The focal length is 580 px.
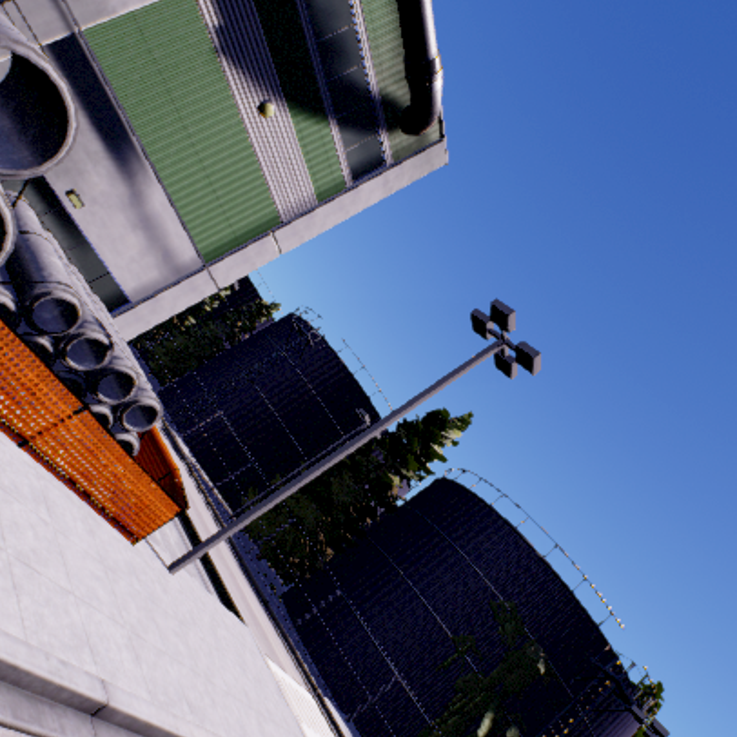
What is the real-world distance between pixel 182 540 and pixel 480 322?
12.0m

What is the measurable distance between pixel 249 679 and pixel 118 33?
52.1 feet

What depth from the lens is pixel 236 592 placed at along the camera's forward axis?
21.2 m

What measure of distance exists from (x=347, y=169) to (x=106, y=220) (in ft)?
26.3

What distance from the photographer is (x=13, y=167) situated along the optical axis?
9814mm

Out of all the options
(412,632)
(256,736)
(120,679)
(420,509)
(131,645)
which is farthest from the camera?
(420,509)

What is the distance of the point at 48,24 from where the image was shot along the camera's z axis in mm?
14038

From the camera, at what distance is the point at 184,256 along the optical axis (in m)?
19.0

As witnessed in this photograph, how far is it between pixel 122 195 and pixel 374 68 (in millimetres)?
8867

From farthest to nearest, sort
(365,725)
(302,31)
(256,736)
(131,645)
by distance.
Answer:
(365,725) → (302,31) → (256,736) → (131,645)

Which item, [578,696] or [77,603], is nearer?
[77,603]

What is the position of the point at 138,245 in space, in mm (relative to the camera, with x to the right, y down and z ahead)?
(-6874, -3658, 18056)

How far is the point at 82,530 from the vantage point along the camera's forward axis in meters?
9.34

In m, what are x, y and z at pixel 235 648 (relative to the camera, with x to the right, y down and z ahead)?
(-3.16, 6.71, 13.86)

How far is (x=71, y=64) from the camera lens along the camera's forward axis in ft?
48.7

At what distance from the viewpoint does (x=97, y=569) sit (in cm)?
885

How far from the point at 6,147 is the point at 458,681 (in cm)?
2681

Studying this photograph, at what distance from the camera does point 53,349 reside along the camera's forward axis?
12.1 metres

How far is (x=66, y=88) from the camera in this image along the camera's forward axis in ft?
31.5

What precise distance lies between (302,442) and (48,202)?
26990 millimetres

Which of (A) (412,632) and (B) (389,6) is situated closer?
(B) (389,6)

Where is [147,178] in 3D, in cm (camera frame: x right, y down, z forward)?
(-626, -539, 1718)

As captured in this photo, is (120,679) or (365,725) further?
(365,725)
